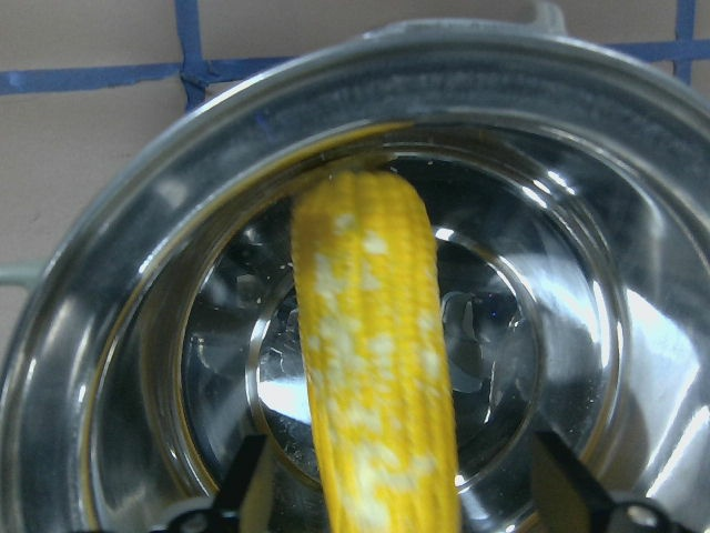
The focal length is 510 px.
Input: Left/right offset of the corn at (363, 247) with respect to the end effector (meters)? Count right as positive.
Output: -0.011
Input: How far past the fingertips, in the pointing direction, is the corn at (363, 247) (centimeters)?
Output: 1.1
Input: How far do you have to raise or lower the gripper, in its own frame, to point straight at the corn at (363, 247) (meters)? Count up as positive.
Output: 0.064
